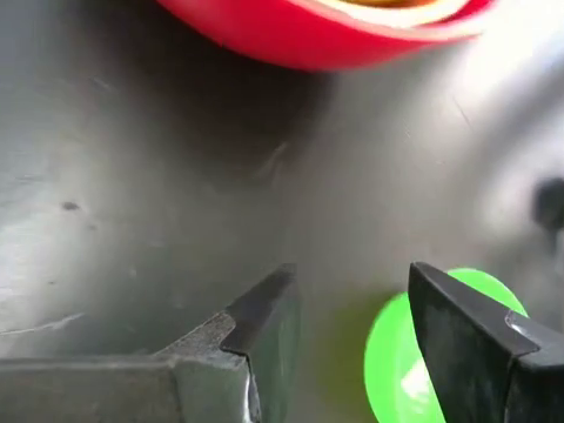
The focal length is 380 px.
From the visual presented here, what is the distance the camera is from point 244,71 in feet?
0.80

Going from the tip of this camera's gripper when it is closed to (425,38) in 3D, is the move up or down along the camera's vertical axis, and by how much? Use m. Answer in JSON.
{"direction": "up", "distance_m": 0.091}

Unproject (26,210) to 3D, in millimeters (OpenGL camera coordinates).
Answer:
(-113, 0, -180)

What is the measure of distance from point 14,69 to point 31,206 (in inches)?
2.66

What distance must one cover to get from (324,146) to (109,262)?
147 mm

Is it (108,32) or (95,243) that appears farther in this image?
(108,32)

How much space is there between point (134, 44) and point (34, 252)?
12.2 centimetres

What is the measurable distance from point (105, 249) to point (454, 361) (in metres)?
0.17

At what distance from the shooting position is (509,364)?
5.5 centimetres

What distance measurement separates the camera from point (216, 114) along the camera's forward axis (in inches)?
9.03

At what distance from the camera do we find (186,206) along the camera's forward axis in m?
0.21

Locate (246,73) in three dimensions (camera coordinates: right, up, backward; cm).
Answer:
(-2.2, 8.7, -24.5)

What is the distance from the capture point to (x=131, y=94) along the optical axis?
0.21 m

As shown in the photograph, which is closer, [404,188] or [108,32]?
[108,32]

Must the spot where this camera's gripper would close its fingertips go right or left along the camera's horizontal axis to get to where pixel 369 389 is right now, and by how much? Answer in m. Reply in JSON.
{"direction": "right", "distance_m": 0.031}

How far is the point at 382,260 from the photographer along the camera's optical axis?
0.831 feet

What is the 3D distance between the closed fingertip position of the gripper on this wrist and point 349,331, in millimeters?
135

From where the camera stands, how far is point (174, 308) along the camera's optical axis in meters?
0.19

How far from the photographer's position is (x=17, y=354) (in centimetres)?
16.6

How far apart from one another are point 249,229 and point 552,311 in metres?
0.29

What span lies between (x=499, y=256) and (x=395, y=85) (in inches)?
6.59

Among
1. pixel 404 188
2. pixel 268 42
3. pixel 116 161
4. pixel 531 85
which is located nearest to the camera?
pixel 268 42

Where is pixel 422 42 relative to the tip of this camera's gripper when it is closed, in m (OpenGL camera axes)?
(0.038, 0.092, -0.048)

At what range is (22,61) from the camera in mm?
195

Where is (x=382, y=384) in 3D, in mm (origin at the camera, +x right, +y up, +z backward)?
(58, -100, -212)

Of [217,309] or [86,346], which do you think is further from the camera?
[217,309]

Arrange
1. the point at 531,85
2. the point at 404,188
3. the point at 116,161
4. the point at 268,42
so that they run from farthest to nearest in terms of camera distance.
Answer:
the point at 531,85, the point at 404,188, the point at 116,161, the point at 268,42
